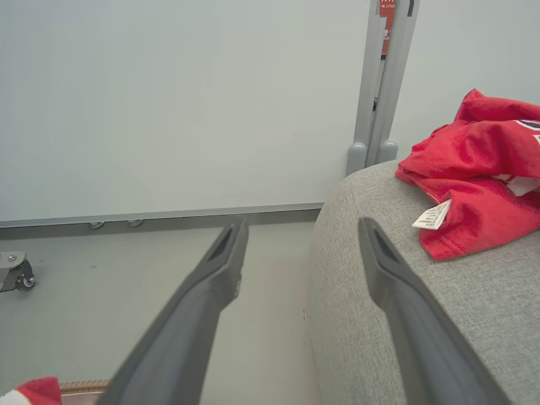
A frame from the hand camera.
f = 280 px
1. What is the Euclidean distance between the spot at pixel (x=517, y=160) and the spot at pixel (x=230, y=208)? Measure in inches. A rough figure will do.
Roughly 23in.
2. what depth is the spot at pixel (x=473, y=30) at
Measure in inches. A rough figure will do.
18in from the camera.
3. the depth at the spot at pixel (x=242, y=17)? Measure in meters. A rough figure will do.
It's about 0.45m away.
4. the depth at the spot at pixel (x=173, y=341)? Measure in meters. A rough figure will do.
0.06m from the camera.
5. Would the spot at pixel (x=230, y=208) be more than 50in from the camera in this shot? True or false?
false
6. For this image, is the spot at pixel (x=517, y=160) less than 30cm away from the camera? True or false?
true
